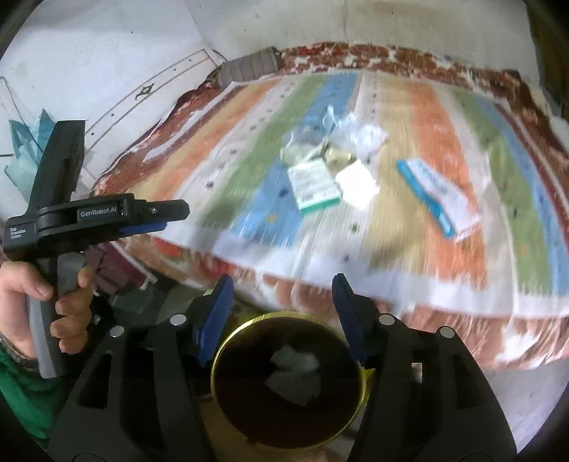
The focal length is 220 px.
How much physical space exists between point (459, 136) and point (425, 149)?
0.15m

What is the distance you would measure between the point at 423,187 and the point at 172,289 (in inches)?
44.41

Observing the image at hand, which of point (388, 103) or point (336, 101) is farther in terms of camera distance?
point (336, 101)

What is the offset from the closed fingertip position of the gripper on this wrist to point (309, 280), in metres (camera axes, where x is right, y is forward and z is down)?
(0.037, 0.167, 0.041)

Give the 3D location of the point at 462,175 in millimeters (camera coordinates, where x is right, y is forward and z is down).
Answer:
(369, 324, -102)

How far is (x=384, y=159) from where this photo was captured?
39.6cm

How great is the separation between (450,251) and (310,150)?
0.29 metres

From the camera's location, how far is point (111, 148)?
79.9cm

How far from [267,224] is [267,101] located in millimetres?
552

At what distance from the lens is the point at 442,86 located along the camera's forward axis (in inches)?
21.61

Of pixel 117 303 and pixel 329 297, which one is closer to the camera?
pixel 329 297

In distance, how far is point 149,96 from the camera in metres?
0.90

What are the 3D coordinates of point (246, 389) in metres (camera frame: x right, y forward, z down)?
(-0.073, 0.351, 0.336)

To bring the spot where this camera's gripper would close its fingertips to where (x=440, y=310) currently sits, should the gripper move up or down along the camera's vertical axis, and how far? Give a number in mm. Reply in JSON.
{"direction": "down", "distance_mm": 77}

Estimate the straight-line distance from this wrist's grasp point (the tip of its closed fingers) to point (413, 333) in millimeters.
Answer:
81

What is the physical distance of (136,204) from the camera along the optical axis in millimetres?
134

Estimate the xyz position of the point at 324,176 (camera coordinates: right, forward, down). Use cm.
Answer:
(7.3, 36.4, -8.3)

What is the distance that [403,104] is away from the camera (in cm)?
50.5

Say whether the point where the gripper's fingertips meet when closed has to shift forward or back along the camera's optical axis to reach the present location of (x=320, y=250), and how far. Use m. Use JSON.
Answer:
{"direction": "forward", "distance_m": 0.183}

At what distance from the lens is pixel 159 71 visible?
90.9 centimetres

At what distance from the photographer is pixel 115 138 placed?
0.81m

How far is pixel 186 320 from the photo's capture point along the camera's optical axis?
7.8 centimetres

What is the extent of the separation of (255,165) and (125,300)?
31.51 inches

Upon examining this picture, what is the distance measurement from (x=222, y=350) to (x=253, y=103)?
78.3cm

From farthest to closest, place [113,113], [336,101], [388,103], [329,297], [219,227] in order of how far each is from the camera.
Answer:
[113,113], [336,101], [388,103], [219,227], [329,297]

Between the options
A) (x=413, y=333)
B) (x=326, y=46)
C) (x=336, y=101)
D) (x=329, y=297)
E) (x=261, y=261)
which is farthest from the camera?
(x=326, y=46)

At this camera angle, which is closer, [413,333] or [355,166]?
[413,333]
